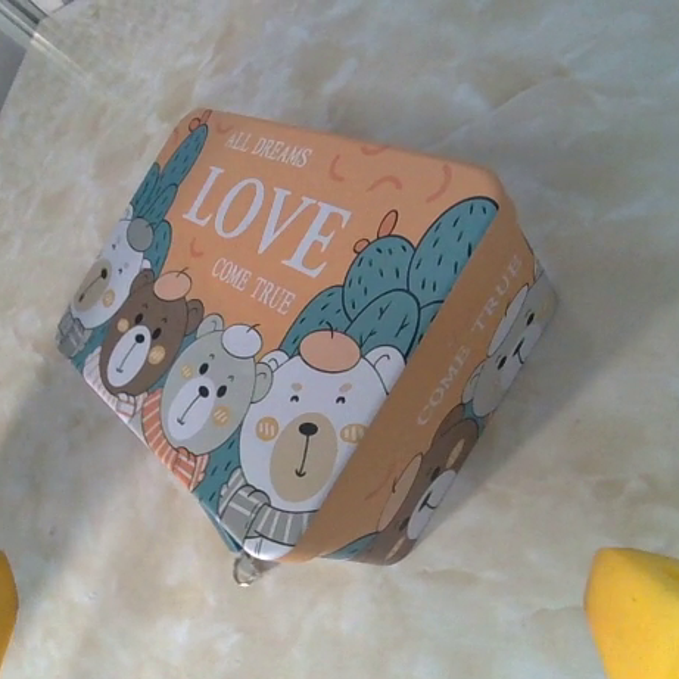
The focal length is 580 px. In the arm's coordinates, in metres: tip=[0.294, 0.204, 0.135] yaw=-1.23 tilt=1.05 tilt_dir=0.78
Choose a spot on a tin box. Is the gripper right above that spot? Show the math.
Tin box: pixel (311, 339)
Where the gripper would land: (530, 605)
Offset right in the image ≈ -0.031 m
Offset up in the image ≈ 0.074 m
Image right, in the arm's axes = (cos(yaw), sin(yaw)) = (cos(-1.23), sin(-1.23)) = (0.334, -0.942)
Image up, in the arm's axes = (-sin(yaw), cos(yaw)) = (0.942, 0.334)
Move = offset right · image right + offset up · image up = -0.031 · (0.334, -0.942) + 0.074 · (0.942, 0.334) = (0.059, 0.054) m
New position = tip + move = (0.294, 0.204) + (0.059, 0.054) = (0.353, 0.258) m
Length of the move = √(0.059² + 0.054²) = 0.080 m
Lined up (within 0.02 m)? 0.080 ≥ 0.02, so no
